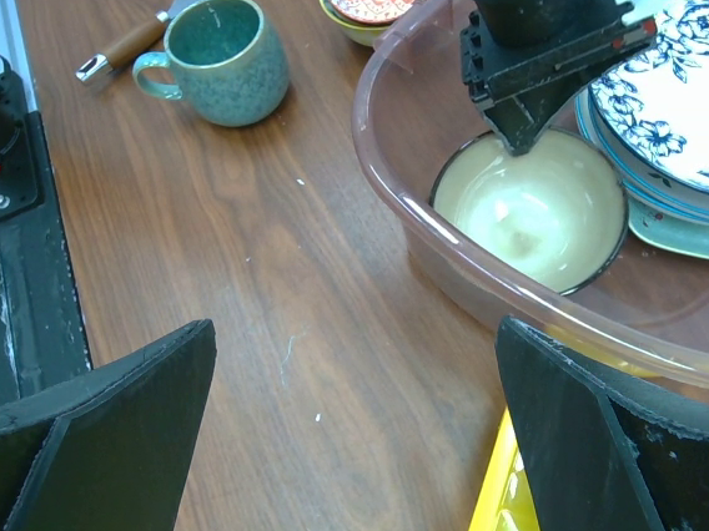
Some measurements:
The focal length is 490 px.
the spot at (596, 419) compared to the spot at (316, 517), nearer: The spot at (596, 419)
the spot at (655, 148) distance to camera: 33.9 cm
the spot at (573, 466) distance from viewpoint: 9.5 cm
the spot at (410, 389) camera distance: 37.1 cm
distance between the spot at (573, 466) and the spot at (410, 389): 28.1 cm
the spot at (448, 433) z-depth: 35.5 cm
the spot at (448, 433) to the spot at (549, 196) straight line: 19.4 cm
camera range to the spot at (549, 196): 37.5 cm
